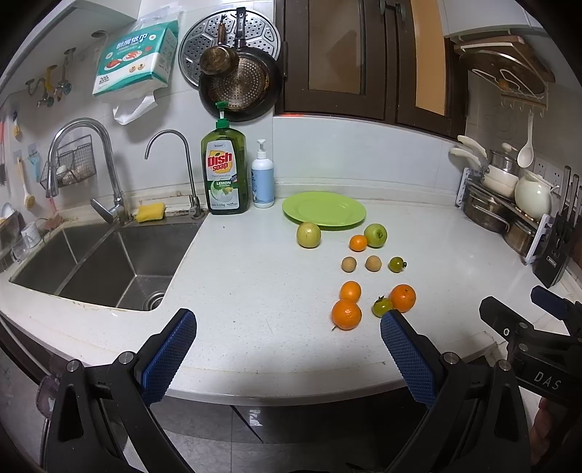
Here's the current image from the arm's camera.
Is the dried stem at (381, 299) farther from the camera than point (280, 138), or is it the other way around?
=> point (280, 138)
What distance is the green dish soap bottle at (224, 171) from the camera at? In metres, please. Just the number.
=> 0.512
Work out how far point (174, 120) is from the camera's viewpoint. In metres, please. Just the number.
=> 0.529
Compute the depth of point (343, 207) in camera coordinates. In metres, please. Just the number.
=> 0.608
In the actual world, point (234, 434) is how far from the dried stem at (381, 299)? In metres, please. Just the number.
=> 0.740
